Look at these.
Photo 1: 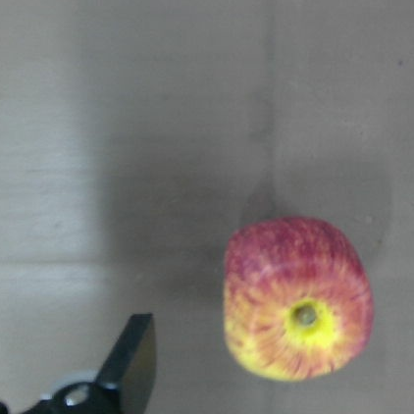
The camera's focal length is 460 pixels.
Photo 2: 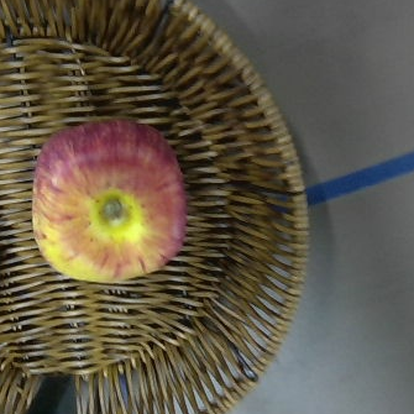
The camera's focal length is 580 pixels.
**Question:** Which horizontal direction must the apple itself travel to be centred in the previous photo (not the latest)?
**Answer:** left

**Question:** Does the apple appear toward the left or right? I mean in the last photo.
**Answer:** left

